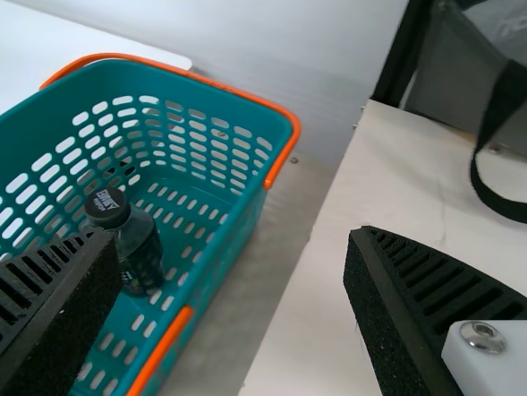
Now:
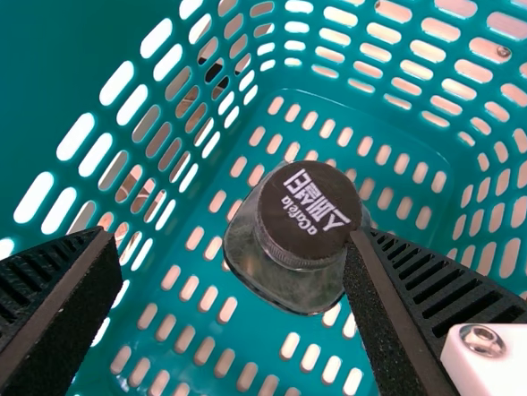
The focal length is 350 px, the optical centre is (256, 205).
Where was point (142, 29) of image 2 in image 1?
[57, 140]
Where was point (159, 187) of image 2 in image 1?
[64, 222]
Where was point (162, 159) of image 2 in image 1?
[67, 205]
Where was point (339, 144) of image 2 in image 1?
[187, 208]
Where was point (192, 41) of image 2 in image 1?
[87, 147]
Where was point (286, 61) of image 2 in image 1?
[157, 162]
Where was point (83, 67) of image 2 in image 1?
[25, 153]
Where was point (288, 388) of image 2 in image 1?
[132, 348]
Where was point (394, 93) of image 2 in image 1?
[214, 179]
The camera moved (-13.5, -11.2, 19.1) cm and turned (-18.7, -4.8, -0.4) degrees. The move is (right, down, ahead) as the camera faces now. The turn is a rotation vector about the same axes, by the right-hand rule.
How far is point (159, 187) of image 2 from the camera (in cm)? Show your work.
In image 1: (64, 222)
Lens distortion: small
With the camera's turn undone = (64, 222) rotated by (18.7, 4.8, 0.4) degrees = (95, 106)
Parallax in y = 106 - 187 = -81 px
Pixels from centre = 106 - 205 = -99 px
Depth = (focal length × move down - pixels from centre × move ahead) / parallax = (350 × (-11.2) - (-99) × 19.1) / (-81) = (-3920 - (-1890.9)) / (-81) = -2029.1 / (-81) = 25.1 cm
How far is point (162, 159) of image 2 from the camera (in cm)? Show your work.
In image 1: (67, 205)
Lens distortion: small
With the camera's turn undone = (67, 205) rotated by (18.7, 4.8, 0.4) degrees = (95, 88)
Parallax in y = 88 - 159 = -71 px
Pixels from centre = 88 - 205 = -117 px
Depth = (focal length × move down - pixels from centre × move ahead) / parallax = (350 × (-11.2) - (-117) × 19.1) / (-71) = (-3920 - (-2234.7)) / (-71) = -1685.3 / (-71) = 23.7 cm
